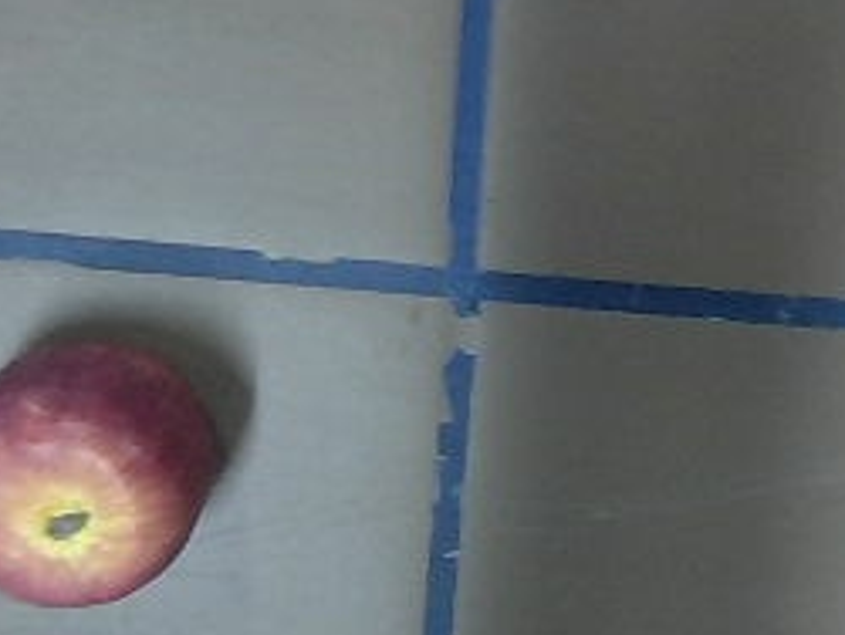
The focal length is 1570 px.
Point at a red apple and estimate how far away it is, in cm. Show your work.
Location: (89, 450)
Edge pixels: (19, 596), (141, 351)
Apparent size = √((141 - 19)² + (596 - 351)²) = 274 px
Physical size ≈ 7.9 cm
Depth = focal length × physical size / apparent size = 1570 × 7.9 / 274 = 45.3 cm
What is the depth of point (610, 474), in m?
0.52
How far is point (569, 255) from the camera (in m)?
0.50
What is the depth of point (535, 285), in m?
0.50
